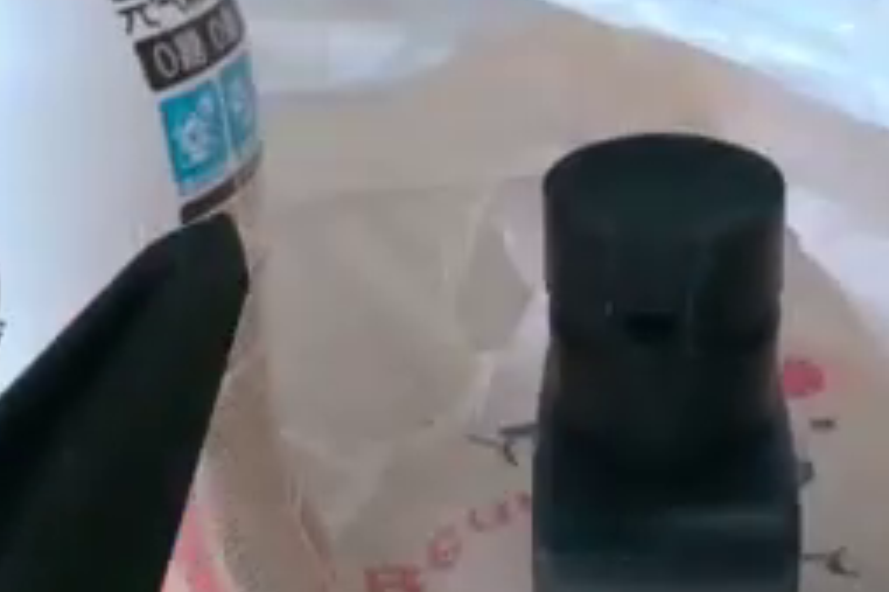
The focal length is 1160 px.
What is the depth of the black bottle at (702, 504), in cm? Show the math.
True span: about 3.5 cm
Edge pixels: (533, 504), (796, 504)
Apparent span = 796 - 533 = 263 px
Depth = focal length * true span / apparent span = 1160 * 3.5 / 263 = 15.4 cm
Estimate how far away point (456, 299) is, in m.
0.327
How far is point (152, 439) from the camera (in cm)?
9.8
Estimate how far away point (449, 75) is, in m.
0.270
